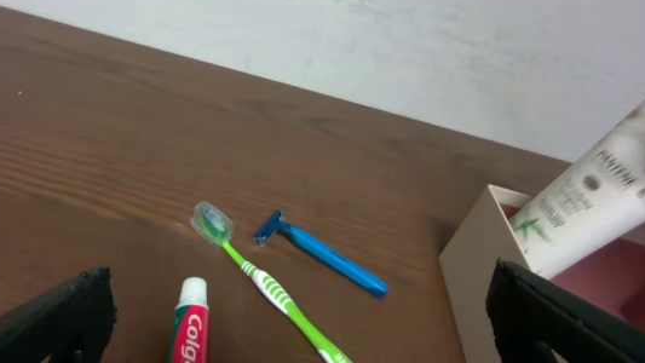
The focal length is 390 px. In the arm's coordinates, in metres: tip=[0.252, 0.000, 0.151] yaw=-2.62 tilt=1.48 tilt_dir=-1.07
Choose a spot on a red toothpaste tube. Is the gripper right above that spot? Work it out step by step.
Red toothpaste tube: at (191, 312)
Where the gripper would land: below the image
Error right in the image: about -0.021 m
Error up in the image: about 0.086 m
Image right, in the arm's axes = (cos(yaw), sin(yaw)) = (cos(-2.62), sin(-2.62)) = (-0.867, -0.498)
Image up, in the arm's axes = (-sin(yaw), cos(yaw)) = (0.498, -0.867)
Move = error right * image right + error up * image up = -0.021 * (-0.867, -0.498) + 0.086 * (0.498, -0.867) = (0.061, -0.064) m
Goal = tip + move = (0.252, 0.000) + (0.061, -0.064) = (0.313, -0.064) m
Distance to move = sqrt(0.061^2 + (-0.064)^2) = 0.088 m
Lined up (within 0.02 m)? 0.088 >= 0.02, so no
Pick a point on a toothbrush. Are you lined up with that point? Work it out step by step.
Toothbrush: at (211, 223)
Where the gripper would land: below the image
Error right in the image: about -0.024 m
Error up in the image: about 0.172 m
Image right, in the arm's axes = (cos(yaw), sin(yaw)) = (cos(-2.62), sin(-2.62)) = (-0.867, -0.498)
Image up, in the arm's axes = (-sin(yaw), cos(yaw)) = (0.498, -0.867)
Move = error right * image right + error up * image up = -0.024 * (-0.867, -0.498) + 0.172 * (0.498, -0.867) = (0.106, -0.137) m
Goal = tip + move = (0.252, 0.000) + (0.106, -0.137) = (0.358, -0.137) m
Distance to move = sqrt(0.106^2 + (-0.137)^2) = 0.173 m
Lined up (within 0.02 m)? 0.173 >= 0.02, so no
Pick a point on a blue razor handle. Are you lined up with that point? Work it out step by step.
Blue razor handle: at (343, 265)
Where the gripper would land: below the image
Error right in the image: about 0.087 m
Error up in the image: about 0.158 m
Image right, in the arm's axes = (cos(yaw), sin(yaw)) = (cos(-2.62), sin(-2.62)) = (-0.867, -0.498)
Image up, in the arm's axes = (-sin(yaw), cos(yaw)) = (0.498, -0.867)
Move = error right * image right + error up * image up = 0.087 * (-0.867, -0.498) + 0.158 * (0.498, -0.867) = (0.003, -0.180) m
Goal = tip + move = (0.252, 0.000) + (0.003, -0.180) = (0.255, -0.180) m
Distance to move = sqrt(0.003^2 + (-0.180)^2) = 0.180 m
Lined up (within 0.02 m)? 0.180 >= 0.02, so no
